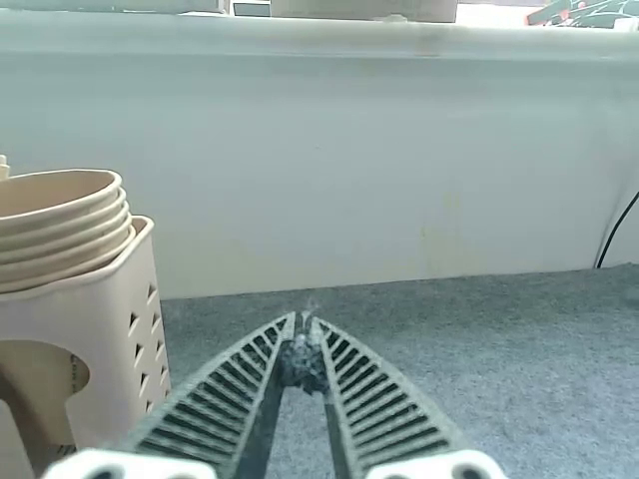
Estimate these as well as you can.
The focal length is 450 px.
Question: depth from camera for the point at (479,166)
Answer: 48.0 centimeters

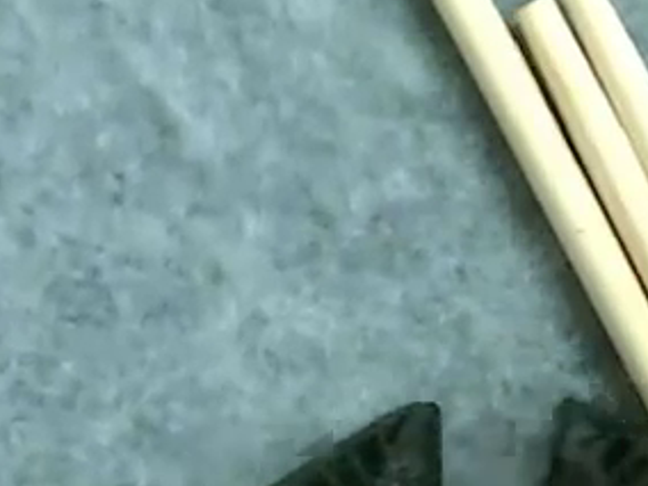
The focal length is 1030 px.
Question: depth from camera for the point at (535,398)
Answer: 11.9 centimeters

